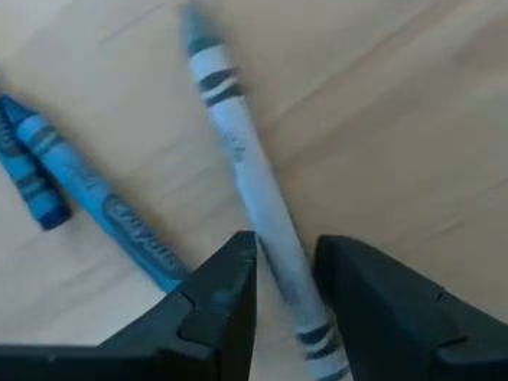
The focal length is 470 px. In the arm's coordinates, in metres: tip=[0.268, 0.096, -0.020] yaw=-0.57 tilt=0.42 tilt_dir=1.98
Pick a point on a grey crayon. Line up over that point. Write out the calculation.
Grey crayon: pixel (243, 155)
Going straight down, the gripper lands at: (303, 255)
Gap right in the image ≈ -0.011 m
Gap up in the image ≈ 0.024 m
Image right, in the arm's axes = (cos(yaw), sin(yaw)) = (cos(-0.57), sin(-0.57)) = (0.842, -0.540)
Image up, in the arm's axes = (-sin(yaw), cos(yaw)) = (0.540, 0.842)
Move = gap right * image right + gap up * image up = -0.011 * (0.842, -0.540) + 0.024 * (0.540, 0.842) = (0.004, 0.026) m
New position = tip + move = (0.268, 0.096) + (0.004, 0.026) = (0.272, 0.122) m
Distance to move = sqrt(0.004^2 + 0.026^2) = 0.026 m
Lined up already (within 0.02 m)? 0.026 >= 0.02, so no
